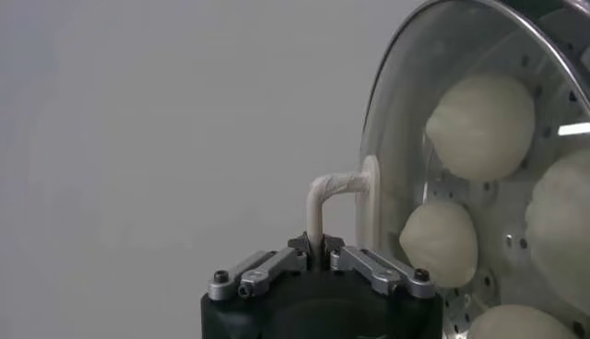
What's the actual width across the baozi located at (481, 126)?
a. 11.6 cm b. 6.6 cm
b

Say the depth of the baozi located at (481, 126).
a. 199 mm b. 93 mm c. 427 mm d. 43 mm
a

